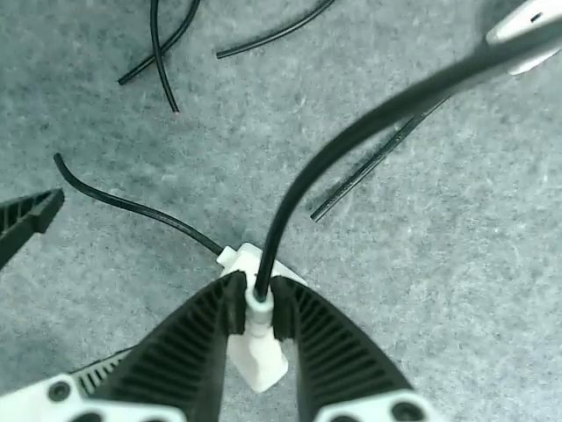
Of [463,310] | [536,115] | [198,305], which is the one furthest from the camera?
[463,310]

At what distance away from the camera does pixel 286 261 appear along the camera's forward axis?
0.798 ft

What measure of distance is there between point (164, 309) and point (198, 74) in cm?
14.7

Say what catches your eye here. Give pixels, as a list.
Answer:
- thick black cable (351, 133)

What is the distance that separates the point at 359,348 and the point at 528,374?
21.7 centimetres

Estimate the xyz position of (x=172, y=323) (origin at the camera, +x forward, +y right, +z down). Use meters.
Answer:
(0.097, -0.029, 0.027)

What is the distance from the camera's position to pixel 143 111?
0.23 meters

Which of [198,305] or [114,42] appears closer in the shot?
[198,305]

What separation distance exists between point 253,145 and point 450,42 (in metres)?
0.12

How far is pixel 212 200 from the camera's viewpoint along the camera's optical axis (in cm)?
23.8

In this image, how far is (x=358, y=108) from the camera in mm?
224

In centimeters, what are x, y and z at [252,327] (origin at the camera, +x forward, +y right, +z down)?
(12.0, -1.2, 3.5)

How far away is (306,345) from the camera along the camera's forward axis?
0.10m

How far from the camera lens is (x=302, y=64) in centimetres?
22.2

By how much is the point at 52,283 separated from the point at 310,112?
195 mm

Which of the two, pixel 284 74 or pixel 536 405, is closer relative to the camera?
pixel 284 74

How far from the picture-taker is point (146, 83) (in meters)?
0.23

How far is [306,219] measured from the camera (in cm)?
23.7
